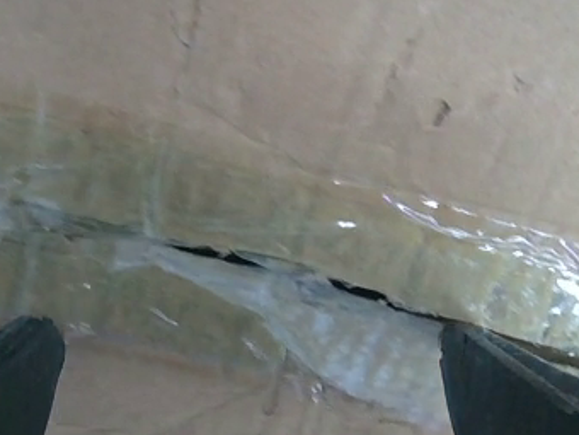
In this picture, how far from the camera is the surface at (85, 145)? Give it in cm.
about 12.6 centimeters

In this picture, how far from the camera is the surface at (268, 89)? Give it in cm.
about 12.7 centimeters

In this picture, how far from the camera is the surface at (498, 188)? Give it in cm.
about 13.8 centimeters

In this picture, how far from the camera is the surface at (493, 335)? Give it in cm.
about 13.3 centimeters

